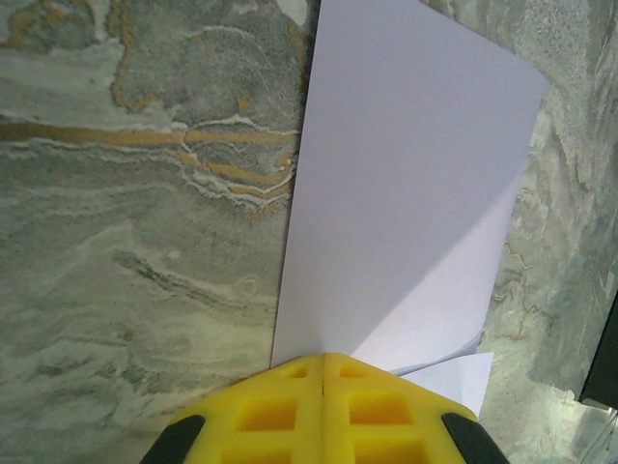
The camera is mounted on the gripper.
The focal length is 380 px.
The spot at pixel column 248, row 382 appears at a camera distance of 8 cm.
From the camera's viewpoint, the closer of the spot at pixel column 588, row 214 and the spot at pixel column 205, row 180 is the spot at pixel column 205, row 180.
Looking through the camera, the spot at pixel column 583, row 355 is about 30 cm away.
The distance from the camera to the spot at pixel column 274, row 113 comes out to 7 cm.
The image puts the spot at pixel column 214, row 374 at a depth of 7 cm.
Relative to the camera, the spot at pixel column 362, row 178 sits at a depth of 9 cm.
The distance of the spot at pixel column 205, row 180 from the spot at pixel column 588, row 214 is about 24 cm.
